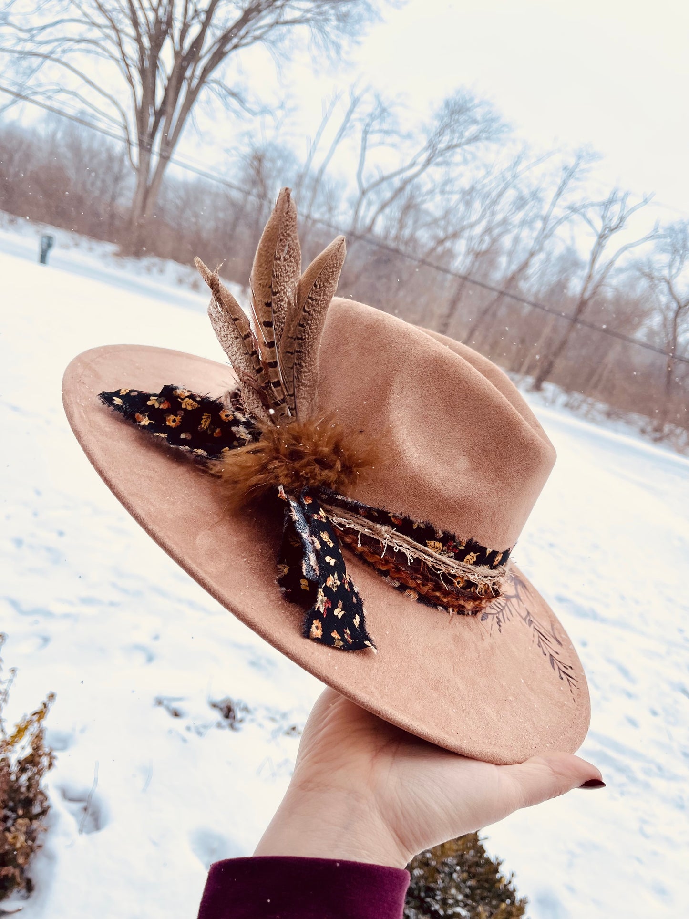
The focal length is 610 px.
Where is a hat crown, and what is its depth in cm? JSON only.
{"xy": [434, 425], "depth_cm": 35.7}
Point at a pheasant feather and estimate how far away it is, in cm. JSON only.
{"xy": [275, 289], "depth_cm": 32.1}
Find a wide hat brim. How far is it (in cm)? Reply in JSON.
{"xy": [415, 642], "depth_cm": 33.7}
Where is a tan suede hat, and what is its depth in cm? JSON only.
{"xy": [357, 548], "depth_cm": 34.6}
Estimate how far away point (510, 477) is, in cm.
36.6
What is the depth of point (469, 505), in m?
0.354
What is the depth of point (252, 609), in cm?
29.3
